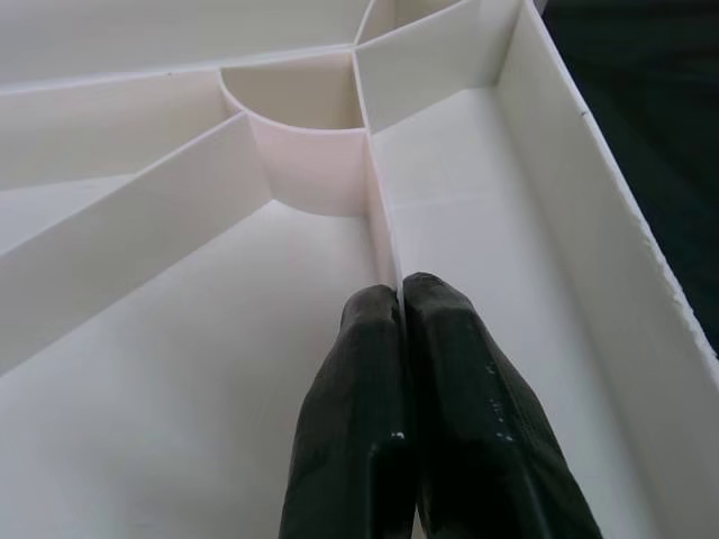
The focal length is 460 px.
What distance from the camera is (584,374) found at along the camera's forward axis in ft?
0.386

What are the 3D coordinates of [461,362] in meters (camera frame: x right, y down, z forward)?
(0.013, 0.013, 0.061)

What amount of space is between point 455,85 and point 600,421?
110 millimetres

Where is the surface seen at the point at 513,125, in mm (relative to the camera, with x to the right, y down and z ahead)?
(49, -46, 148)

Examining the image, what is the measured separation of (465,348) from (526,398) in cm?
1.3

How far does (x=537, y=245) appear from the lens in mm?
146

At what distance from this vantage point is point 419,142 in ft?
0.479

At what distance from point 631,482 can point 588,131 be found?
8.2 centimetres

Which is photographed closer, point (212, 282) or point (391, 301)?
point (391, 301)

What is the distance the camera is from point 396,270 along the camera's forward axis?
3.74 inches

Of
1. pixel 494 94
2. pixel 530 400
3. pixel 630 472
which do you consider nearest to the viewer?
pixel 530 400

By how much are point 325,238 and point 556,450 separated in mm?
90

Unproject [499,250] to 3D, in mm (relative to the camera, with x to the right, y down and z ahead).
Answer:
(43, -5, 143)

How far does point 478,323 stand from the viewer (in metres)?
0.072

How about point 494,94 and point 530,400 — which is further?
point 494,94

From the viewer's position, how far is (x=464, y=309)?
0.074m

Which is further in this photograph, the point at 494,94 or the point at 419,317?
the point at 494,94

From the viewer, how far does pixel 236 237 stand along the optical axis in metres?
0.137

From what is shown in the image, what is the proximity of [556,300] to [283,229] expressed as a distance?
8.3cm

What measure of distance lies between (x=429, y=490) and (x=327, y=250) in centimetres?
8.2

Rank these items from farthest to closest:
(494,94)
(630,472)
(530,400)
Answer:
(494,94) → (630,472) → (530,400)

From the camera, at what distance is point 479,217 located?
5.44 inches

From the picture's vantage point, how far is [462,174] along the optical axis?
140mm
